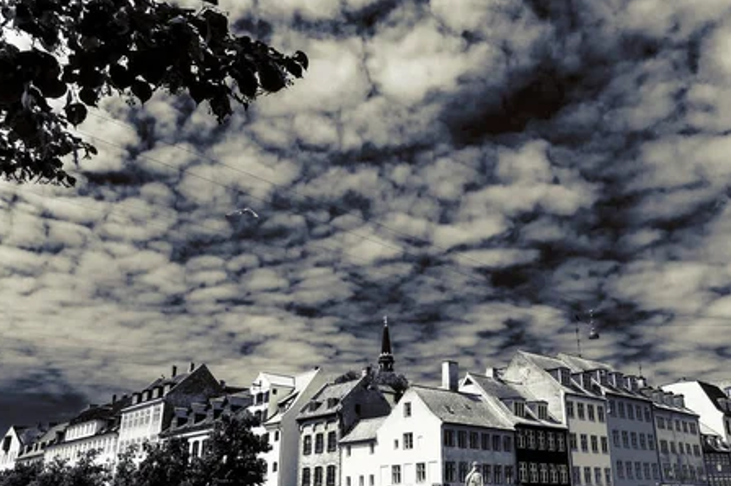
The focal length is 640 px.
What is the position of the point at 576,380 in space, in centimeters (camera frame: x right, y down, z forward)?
(2207, 1436, 6656)

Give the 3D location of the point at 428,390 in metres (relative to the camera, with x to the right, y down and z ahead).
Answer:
(5.41, 12.55, 55.14)

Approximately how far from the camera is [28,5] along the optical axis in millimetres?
4484

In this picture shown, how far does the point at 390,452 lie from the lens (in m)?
55.5

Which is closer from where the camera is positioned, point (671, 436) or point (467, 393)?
point (467, 393)

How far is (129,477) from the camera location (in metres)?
59.1

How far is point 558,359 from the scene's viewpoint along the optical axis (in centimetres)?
7080

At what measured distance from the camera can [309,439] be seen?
65.8 m

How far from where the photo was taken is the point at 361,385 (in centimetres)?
6614

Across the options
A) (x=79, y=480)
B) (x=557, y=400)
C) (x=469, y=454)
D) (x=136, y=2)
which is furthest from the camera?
(x=79, y=480)

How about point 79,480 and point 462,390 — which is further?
point 79,480

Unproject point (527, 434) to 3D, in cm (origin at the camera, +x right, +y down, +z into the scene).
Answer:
(1463, 1720, 5777)

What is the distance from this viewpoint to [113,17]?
413cm

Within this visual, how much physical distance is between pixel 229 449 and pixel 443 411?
16980 millimetres

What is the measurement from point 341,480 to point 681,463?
141 ft

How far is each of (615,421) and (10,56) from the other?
240 feet

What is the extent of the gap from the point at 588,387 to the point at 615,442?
6401 mm

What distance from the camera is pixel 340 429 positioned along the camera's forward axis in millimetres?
62261

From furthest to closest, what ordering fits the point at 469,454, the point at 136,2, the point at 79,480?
the point at 79,480 > the point at 469,454 > the point at 136,2

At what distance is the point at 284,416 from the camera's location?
6866 cm

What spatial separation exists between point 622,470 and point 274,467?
118 ft

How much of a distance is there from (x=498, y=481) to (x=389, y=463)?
9.23 metres

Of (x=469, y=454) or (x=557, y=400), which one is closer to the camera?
(x=469, y=454)
